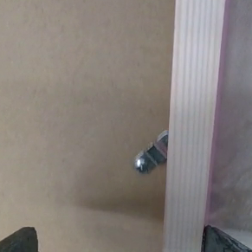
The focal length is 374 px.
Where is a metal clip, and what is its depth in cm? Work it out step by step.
Position in the image: (150, 154)
Endpoints: (137, 172), (167, 144)
Size in pixels = √((167 − 137)² + (172 − 144)²) = 41 px
Physical size ≈ 1.8 cm
Distance = focal length × physical size ÷ size in pixels = 374 × 1.8 ÷ 41 = 16.4 cm
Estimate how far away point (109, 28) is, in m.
0.146
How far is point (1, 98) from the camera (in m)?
0.172
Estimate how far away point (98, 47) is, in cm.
14.9
